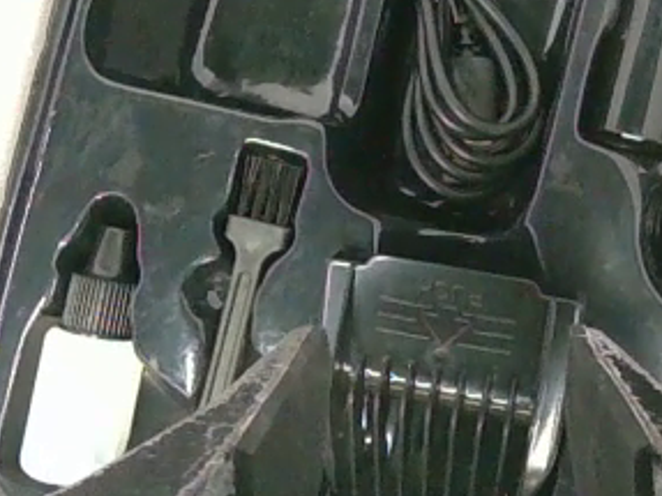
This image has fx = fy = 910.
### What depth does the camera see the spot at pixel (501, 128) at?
18.7 cm

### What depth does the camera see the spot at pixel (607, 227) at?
16.8 cm

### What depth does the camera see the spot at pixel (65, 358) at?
19.4 cm

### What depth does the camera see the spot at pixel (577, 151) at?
17.0 cm

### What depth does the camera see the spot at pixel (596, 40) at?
17.0 cm

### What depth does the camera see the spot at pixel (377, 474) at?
17.9 cm

